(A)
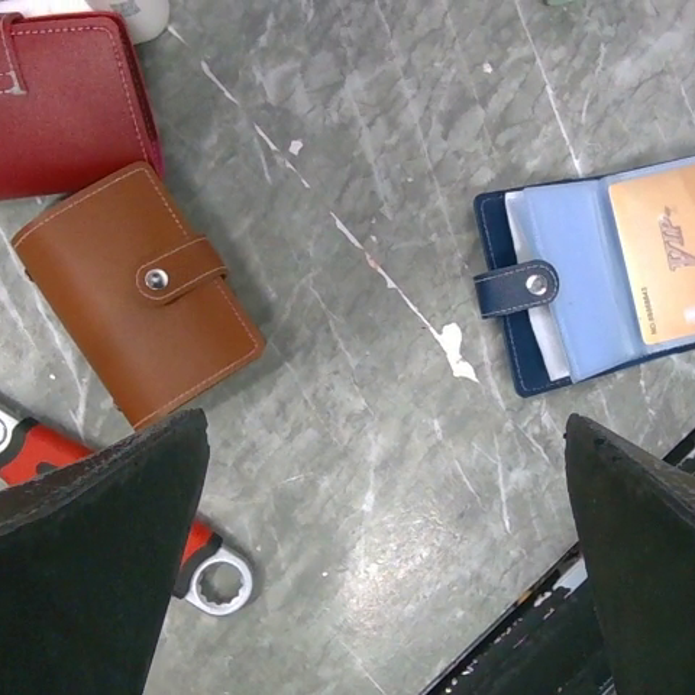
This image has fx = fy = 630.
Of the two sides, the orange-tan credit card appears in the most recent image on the right.
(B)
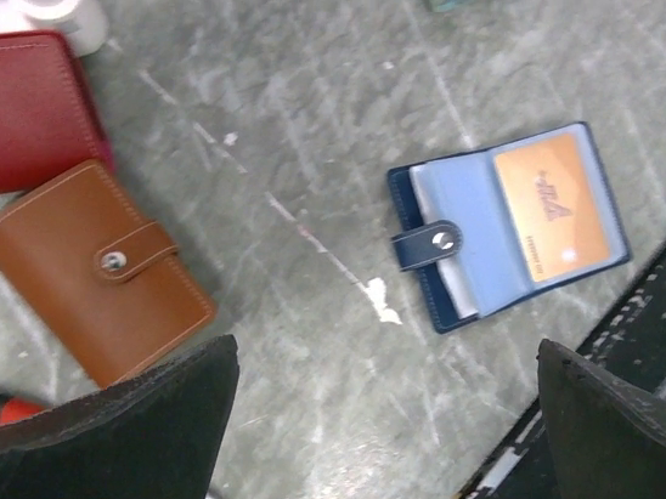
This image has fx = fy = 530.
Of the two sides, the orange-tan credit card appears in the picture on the right.
